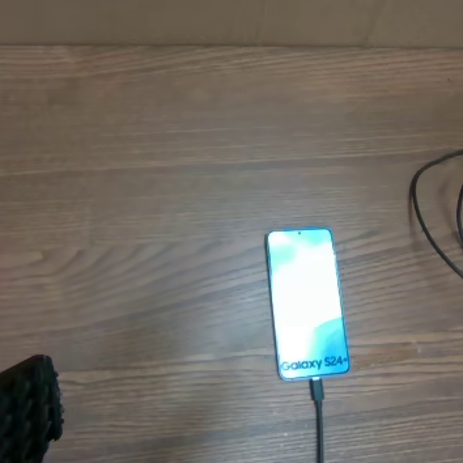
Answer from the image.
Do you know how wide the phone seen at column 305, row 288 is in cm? My estimate is 7.4 cm.
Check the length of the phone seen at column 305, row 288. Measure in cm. About 15.6 cm, I think.
